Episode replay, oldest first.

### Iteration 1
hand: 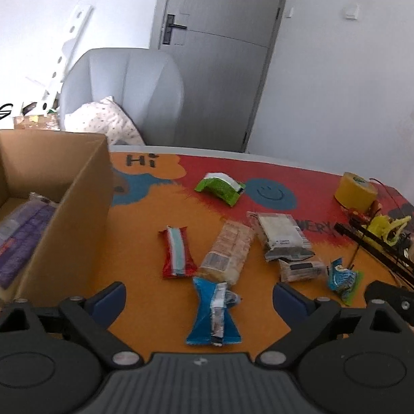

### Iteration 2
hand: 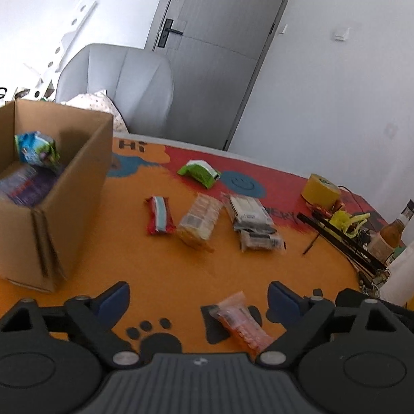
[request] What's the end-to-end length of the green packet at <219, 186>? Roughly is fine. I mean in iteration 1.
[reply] 63 millimetres
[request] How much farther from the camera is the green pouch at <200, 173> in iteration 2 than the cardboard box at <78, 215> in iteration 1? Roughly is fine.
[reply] 235 millimetres
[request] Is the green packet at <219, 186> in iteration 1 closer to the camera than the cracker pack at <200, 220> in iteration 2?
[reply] No
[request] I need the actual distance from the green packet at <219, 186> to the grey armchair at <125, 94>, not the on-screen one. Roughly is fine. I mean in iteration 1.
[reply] 767 millimetres
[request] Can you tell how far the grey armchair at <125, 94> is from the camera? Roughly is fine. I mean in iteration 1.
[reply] 873 millimetres
